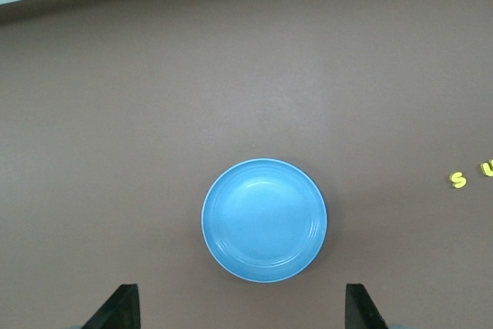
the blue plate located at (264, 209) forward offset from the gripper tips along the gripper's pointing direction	40.3 centimeters
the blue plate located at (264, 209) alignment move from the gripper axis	0.7 centimeters right / 5.4 centimeters down
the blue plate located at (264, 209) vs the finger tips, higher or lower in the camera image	higher
